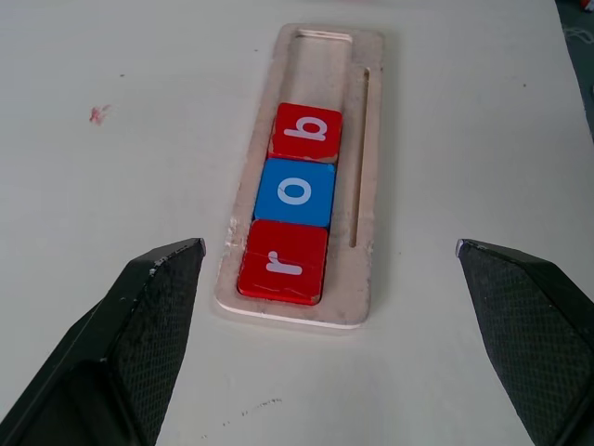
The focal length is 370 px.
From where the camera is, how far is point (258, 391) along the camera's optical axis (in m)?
0.129

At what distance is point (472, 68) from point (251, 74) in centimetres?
12.6

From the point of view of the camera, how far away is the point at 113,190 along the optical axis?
0.539 feet

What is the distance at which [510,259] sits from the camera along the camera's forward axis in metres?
0.080

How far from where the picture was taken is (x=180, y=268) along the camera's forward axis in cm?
8.5

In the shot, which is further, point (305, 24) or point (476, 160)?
point (305, 24)

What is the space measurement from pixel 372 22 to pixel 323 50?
0.044 metres

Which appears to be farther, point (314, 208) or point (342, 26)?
point (342, 26)

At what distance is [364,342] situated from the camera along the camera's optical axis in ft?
0.452

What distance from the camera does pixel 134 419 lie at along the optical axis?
0.207 ft

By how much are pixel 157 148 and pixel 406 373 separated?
14.7 cm

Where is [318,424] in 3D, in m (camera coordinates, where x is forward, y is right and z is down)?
(0.125, 0.007, 0.069)

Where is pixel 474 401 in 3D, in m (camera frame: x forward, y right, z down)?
(0.129, 0.063, 0.063)

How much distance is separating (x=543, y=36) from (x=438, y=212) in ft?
0.498

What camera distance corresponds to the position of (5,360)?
0.424 ft

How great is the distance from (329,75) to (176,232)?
116 mm

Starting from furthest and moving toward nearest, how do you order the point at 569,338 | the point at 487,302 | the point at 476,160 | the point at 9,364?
1. the point at 476,160
2. the point at 9,364
3. the point at 487,302
4. the point at 569,338

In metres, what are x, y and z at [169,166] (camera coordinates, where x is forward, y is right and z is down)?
(0.171, -0.060, -0.027)

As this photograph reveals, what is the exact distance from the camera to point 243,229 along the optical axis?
0.148m

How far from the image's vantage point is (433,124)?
0.621 feet

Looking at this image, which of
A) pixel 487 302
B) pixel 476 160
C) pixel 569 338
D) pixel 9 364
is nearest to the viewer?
pixel 569 338

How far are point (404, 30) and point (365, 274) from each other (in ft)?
0.538

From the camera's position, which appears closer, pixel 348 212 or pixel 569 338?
pixel 569 338
